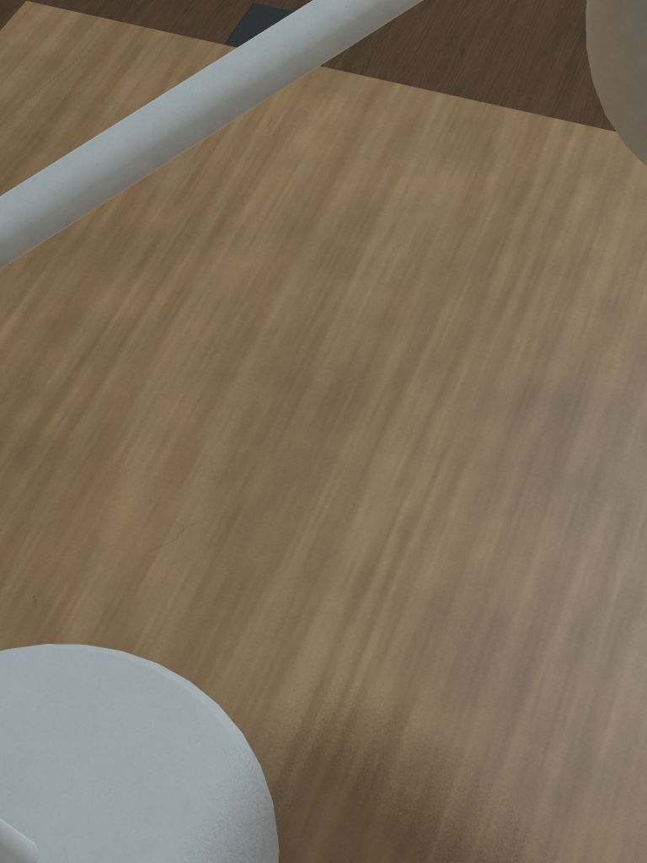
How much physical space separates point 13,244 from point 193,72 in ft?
1.623

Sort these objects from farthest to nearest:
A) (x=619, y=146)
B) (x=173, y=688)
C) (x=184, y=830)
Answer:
(x=619, y=146)
(x=173, y=688)
(x=184, y=830)

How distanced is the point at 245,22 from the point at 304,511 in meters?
1.252

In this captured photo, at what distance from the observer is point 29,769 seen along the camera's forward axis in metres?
0.479

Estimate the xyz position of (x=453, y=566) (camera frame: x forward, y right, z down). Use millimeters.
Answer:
(551, 50, 52)

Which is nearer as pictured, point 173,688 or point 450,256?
point 173,688

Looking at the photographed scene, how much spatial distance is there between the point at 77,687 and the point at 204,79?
272mm

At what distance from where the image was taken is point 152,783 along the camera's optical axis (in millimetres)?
476

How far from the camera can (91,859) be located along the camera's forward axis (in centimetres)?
45.9

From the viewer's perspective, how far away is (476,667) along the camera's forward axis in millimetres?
523

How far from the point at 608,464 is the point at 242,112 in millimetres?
329

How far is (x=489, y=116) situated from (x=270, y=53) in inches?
17.88

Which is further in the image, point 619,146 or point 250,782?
point 619,146

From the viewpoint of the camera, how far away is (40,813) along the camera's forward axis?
46.9cm

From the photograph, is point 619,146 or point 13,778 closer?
point 13,778

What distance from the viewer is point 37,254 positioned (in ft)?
2.176

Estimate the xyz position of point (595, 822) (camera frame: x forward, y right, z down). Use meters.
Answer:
(0.484, 0.092, 0.133)

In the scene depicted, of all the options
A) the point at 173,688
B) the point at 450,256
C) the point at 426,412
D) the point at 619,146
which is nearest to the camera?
the point at 173,688

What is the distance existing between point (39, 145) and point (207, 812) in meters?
0.377

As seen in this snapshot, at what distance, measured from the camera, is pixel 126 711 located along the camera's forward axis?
0.492m

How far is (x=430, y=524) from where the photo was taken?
564 mm

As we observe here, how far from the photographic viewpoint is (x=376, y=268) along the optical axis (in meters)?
0.656

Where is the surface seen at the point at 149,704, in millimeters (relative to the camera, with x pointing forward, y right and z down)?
(494, -60, 94)
